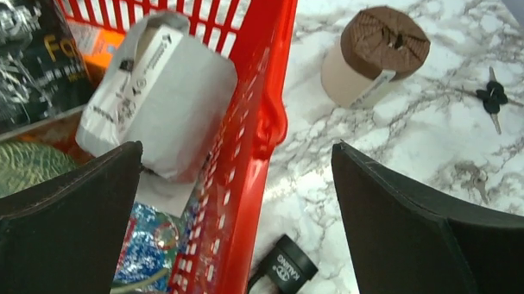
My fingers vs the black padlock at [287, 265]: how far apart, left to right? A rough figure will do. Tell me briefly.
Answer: Measured sideways from the fingers, the position of the black padlock at [287, 265] is 5cm right.
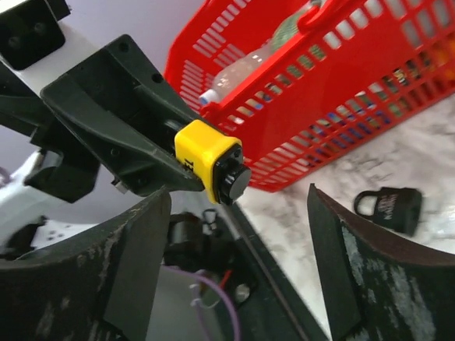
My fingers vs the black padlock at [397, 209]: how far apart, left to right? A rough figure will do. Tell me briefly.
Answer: Measured sideways from the fingers, the position of the black padlock at [397, 209] is 18cm right.
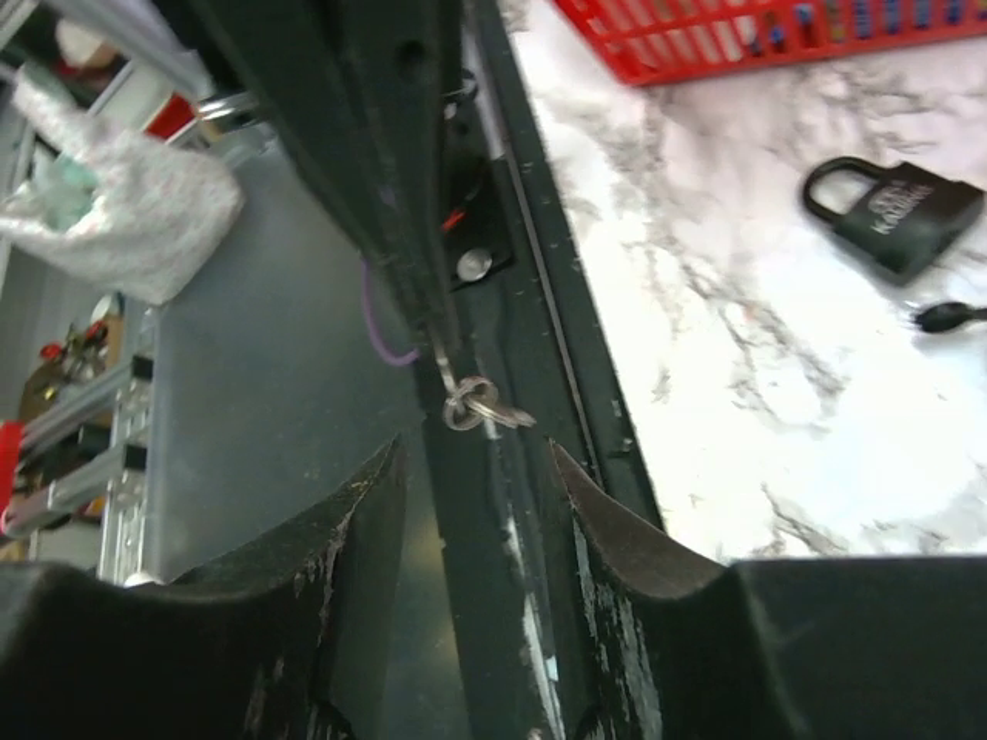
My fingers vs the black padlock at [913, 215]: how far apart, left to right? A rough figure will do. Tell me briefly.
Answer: Measured sideways from the fingers, the position of the black padlock at [913, 215] is 22cm right.
